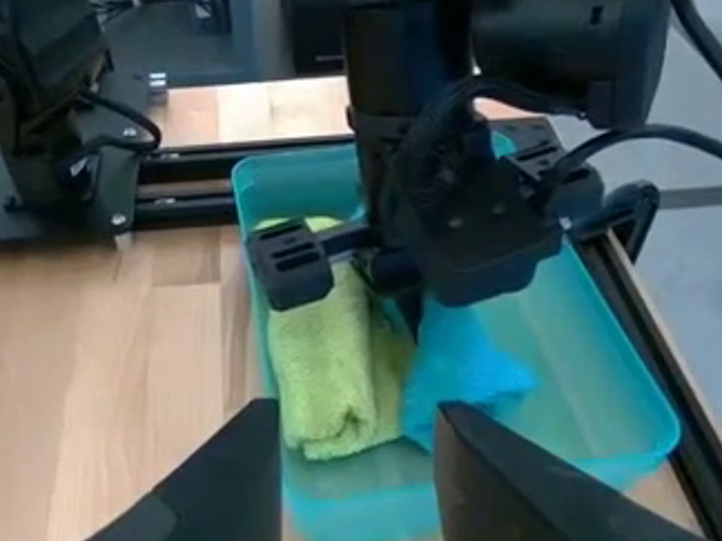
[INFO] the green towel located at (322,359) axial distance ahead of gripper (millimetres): 267
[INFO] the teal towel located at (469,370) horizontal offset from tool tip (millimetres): 89 right
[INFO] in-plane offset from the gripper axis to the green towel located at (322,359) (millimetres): 14 right, 100 down
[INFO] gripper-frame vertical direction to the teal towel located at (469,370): down
